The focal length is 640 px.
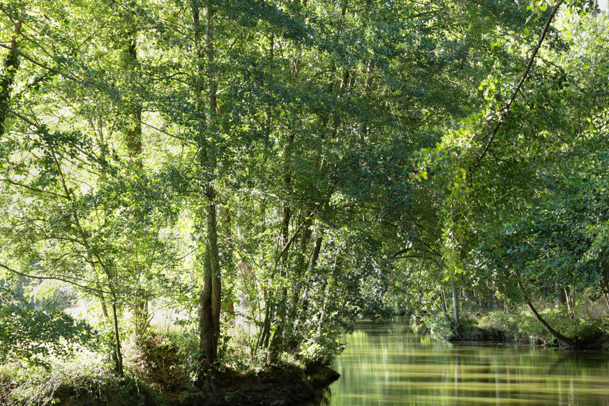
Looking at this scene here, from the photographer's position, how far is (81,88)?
10926mm

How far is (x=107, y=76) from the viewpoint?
1173 centimetres

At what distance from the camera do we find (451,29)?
16894mm

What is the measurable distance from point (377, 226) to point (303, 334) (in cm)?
322

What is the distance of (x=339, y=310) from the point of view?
1512 cm

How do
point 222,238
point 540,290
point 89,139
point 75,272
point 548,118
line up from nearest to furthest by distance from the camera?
1. point 548,118
2. point 89,139
3. point 75,272
4. point 222,238
5. point 540,290

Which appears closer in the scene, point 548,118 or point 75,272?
point 548,118

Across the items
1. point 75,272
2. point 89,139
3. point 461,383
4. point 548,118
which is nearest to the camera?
point 548,118

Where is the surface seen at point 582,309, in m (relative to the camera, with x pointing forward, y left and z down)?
(28.04, -12.55, 4.80)

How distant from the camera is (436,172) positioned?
4.74m

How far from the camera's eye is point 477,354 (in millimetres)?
25177

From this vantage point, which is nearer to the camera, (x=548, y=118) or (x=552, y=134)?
(x=548, y=118)

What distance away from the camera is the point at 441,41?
14772 millimetres

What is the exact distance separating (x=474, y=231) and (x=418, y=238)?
29.3ft

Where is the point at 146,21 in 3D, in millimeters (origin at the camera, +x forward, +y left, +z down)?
(12009, 2825, -3255)

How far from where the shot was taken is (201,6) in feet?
41.1

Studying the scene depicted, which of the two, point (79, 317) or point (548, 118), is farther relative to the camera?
point (79, 317)

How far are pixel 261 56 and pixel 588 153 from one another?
7.35 metres

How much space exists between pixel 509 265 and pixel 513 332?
14097mm

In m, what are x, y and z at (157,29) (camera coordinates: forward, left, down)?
(11.55, 2.54, -3.00)

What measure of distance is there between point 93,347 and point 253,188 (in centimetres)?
466

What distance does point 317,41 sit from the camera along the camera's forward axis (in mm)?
12604

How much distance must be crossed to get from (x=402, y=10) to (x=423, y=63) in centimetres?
162
